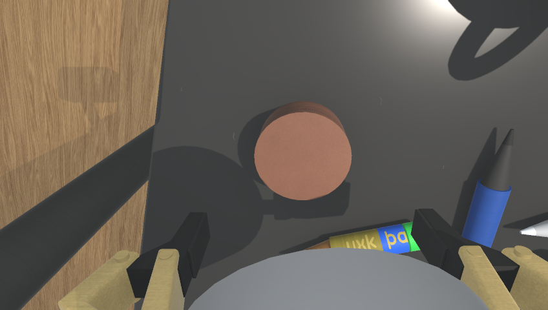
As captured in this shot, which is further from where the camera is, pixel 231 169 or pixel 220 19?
pixel 231 169

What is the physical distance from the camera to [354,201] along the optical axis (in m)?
0.189

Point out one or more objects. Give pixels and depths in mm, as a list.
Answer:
- marker [375,239]: 183 mm
- cylinder [302,151]: 153 mm

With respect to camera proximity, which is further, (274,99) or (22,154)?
(22,154)

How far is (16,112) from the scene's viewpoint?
3.780ft

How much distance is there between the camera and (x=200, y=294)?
23.6 cm

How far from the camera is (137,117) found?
1118mm

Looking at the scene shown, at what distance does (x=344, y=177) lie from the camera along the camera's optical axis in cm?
15.7

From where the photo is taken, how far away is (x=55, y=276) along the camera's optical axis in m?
1.517

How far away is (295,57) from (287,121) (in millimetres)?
36

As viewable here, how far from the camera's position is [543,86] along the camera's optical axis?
152 mm

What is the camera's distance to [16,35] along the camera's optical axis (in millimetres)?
1030

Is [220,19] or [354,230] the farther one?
[354,230]

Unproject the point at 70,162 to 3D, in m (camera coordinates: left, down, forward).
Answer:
(0.852, 0.031, 1.225)

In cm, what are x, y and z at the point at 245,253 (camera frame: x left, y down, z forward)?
(2.1, 7.2, 21.5)

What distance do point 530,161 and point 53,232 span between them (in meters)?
0.503

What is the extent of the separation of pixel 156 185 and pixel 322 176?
0.112 meters

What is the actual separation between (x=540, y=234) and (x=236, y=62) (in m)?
0.203
